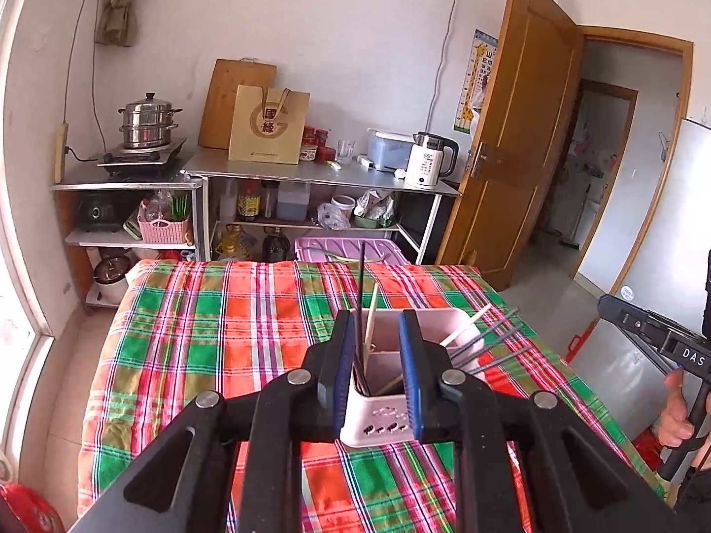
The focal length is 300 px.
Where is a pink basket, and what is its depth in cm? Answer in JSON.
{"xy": [165, 232], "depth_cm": 96.8}
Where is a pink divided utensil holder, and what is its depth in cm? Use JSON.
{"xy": [376, 421], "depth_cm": 27.9}
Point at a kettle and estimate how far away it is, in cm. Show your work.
Location: (425, 163)
Endpoints: (426, 187), (437, 135)
Size in pixels = √((437 - 426)² + (187 - 135)²) = 53 px
Real size ≈ 23.6 cm
Depth = focal length × real size / size in pixels = 300 × 23.6 / 53 = 133.6 cm
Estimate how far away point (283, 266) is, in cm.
59.4
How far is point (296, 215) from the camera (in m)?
1.497
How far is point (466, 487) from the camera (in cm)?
4.4
